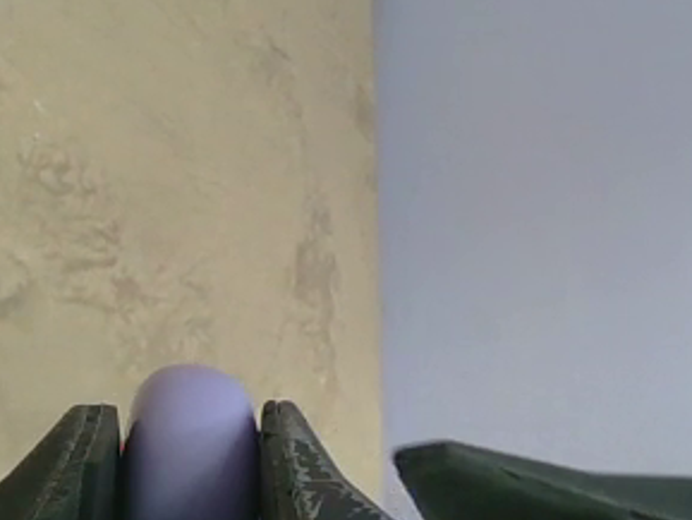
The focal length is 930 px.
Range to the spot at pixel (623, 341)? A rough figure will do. 74 centimeters
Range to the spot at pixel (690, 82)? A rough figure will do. 76 centimeters
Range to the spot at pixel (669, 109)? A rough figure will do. 76 centimeters
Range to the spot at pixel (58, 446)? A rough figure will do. 12 centimeters
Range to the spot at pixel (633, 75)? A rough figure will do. 78 centimeters
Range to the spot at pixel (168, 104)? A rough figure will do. 46 centimeters
